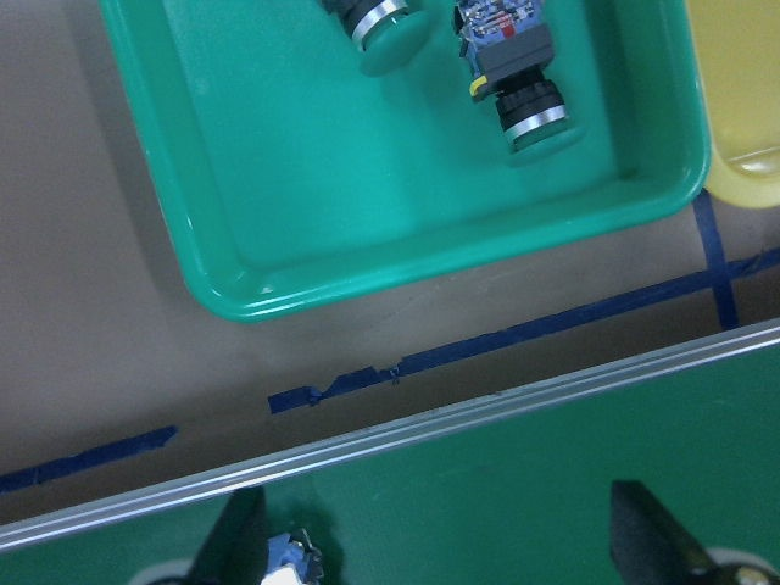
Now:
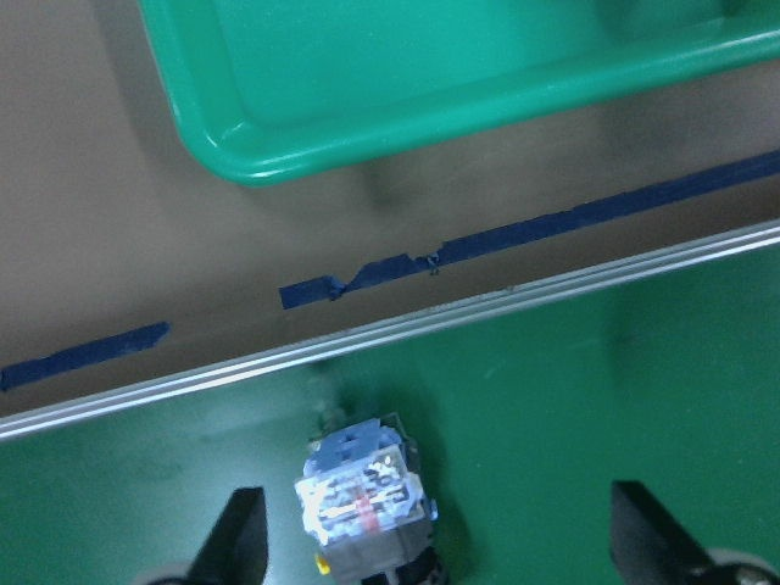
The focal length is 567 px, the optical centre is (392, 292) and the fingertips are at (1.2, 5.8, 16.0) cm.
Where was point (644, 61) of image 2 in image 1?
[559, 221]
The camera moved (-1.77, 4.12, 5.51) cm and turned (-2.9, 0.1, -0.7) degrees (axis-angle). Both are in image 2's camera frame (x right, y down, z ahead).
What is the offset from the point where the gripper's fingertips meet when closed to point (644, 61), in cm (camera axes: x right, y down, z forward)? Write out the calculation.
Same point in image 1: (559, 221)
Lens distortion: small
With the camera's turn undone = (559, 221) rotated by (2.9, -0.1, 0.7) degrees = (560, 194)
Shift in y = 194 - 61 = 133 px
Pixels from centre = 194 - 292 = -98 px
Depth = (focal length × move down - pixels from centre × move ahead) / shift = (567 × 4.12 - (-98) × 5.51) / 133 = (2336.04 - (-539.98)) / 133 = 2876.02 / 133 = 21.6 cm
Right of the camera = (x - centre x) × depth / focal length = (644 - 392) × 21.6 / 567 = 9.6 cm
Down from the camera = (y - centre y) × depth / focal length = (61 - 292) × 21.6 / 567 = -8.8 cm
From the fingertips = (right, down, depth) - fingertips = (9.6, -8.8, 21.6) - (1.2, 5.8, 16.0) = (8.4, -14.6, 5.6) cm
Would the fingertips close on that exact spot? no
